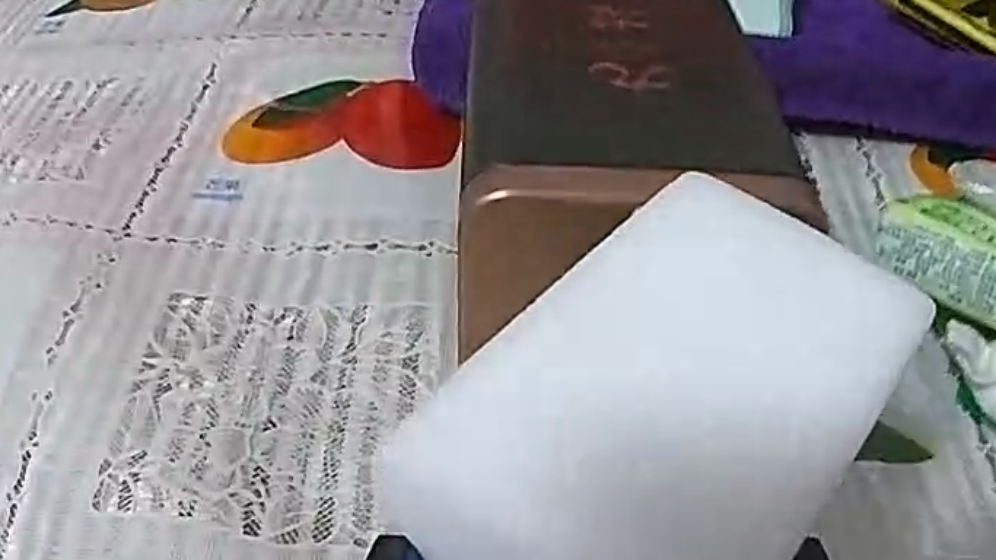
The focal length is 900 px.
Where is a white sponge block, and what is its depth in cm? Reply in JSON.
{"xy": [614, 480], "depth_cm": 10.6}
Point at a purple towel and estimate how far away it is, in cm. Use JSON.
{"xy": [858, 66], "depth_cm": 30.1}
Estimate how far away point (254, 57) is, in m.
0.324
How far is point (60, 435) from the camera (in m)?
0.193
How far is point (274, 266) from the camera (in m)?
0.245
